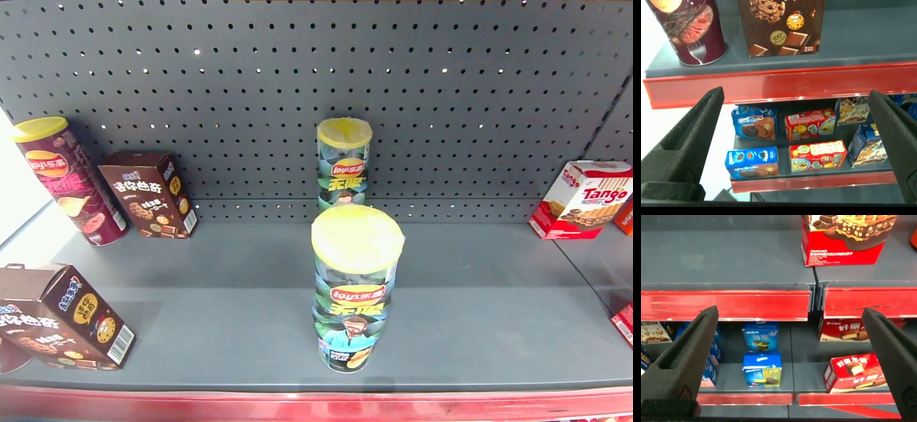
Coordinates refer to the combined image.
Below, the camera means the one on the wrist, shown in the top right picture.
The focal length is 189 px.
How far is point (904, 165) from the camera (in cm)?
8.9
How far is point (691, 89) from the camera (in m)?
0.224
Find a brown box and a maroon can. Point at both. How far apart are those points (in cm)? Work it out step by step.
Brown box: at (780, 26), depth ≈ 20.1 cm
Maroon can: at (691, 29), depth ≈ 19.8 cm
Offset across the image ≈ 9.5 cm
Depth offset = 20.1 − 19.8 = 0.3 cm
Straight-line distance = √(offset across the image² + depth offset²) = √(9.5² + 0.3²) = 9.5 cm
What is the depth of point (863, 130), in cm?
44.3
